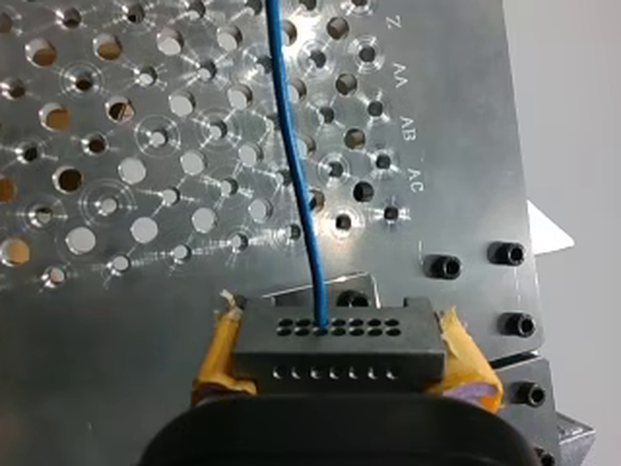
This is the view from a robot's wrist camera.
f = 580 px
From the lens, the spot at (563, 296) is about 12 inches away.
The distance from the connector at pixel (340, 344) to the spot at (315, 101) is 5 inches.
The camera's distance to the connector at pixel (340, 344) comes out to 4 inches.
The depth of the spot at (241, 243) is 8 inches.
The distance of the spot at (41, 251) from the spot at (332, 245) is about 4 inches.
